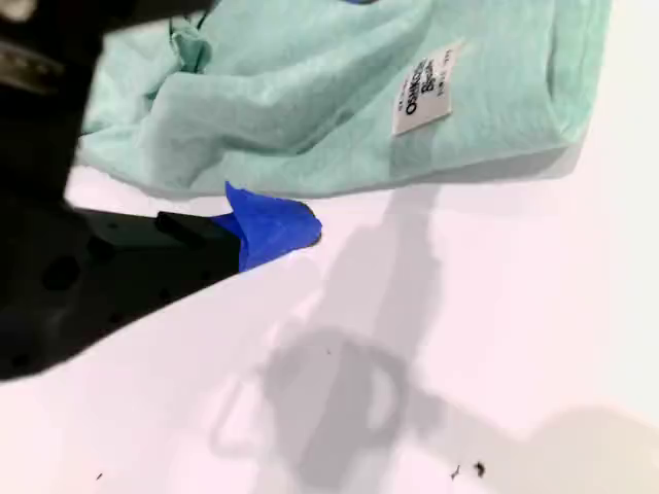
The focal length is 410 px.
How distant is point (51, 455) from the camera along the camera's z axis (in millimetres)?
205

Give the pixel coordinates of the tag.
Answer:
[427, 92]
